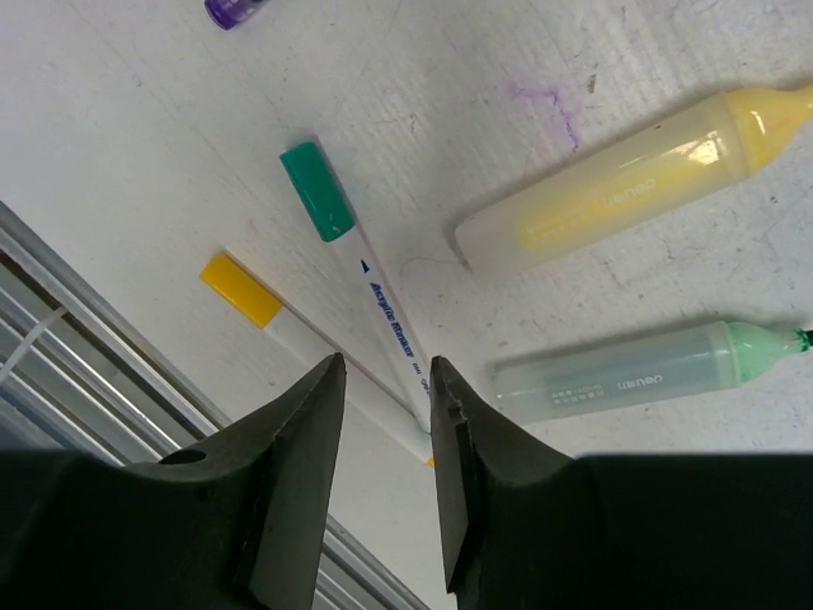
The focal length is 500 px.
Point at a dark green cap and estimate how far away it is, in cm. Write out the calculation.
Location: (309, 170)
Opposite edges: (297, 147), (341, 234)
Size in the image = sqrt((341 - 297)^2 + (234 - 147)^2) = 97 px
Real size ≈ 3.0 cm
Depth = focal length * real size / size in the image = 500 * 3.0 / 97 = 15.5 cm
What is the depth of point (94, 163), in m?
0.18
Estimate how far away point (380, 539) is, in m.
0.26
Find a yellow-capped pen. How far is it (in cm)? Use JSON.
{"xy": [224, 276], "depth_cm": 18.3}
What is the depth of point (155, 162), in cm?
17.3
